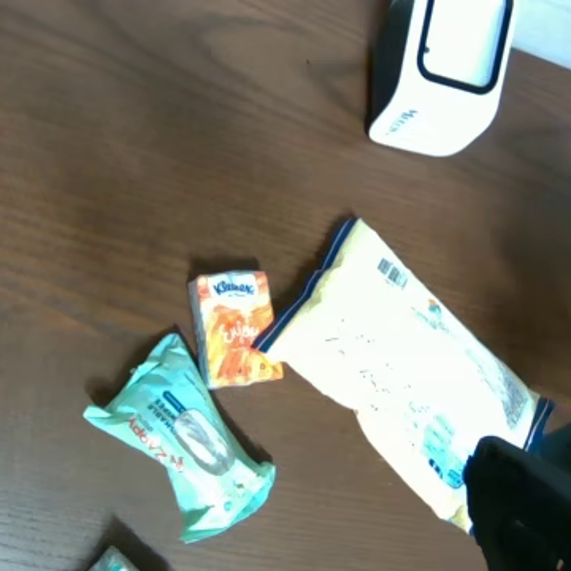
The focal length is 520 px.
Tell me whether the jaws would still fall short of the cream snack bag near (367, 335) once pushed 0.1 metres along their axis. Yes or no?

yes

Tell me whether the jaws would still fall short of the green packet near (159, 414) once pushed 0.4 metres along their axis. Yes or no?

no

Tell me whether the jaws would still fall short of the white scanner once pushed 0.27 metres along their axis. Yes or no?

yes

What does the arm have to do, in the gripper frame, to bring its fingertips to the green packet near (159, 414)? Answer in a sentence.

Measured from the fingertips in the gripper's own frame, the green packet near (159, 414) lies 0.03 metres to the left, 0.13 metres down and 0.17 metres forward.

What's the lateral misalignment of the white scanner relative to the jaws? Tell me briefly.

Roughly 0.17 metres to the right for the white scanner.

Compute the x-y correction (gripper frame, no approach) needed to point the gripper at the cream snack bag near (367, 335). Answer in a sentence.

To line the gripper up with the cream snack bag near (367, 335) in its own frame, it should move 0.11 metres to the right and 0.12 metres down.

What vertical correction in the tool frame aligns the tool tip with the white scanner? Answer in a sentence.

Go 0.06 metres up.

